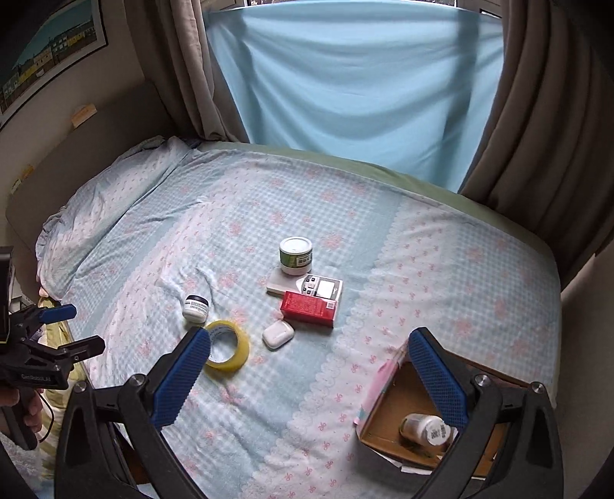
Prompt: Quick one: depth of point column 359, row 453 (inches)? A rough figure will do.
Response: 12 in

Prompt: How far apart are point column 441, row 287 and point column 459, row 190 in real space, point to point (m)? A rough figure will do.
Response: 0.44 m

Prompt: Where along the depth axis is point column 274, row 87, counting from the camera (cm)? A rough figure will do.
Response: 84 cm

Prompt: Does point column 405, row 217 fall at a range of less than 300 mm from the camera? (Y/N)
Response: N

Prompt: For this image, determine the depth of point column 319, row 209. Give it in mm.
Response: 617 mm

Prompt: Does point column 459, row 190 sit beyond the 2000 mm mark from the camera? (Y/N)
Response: N

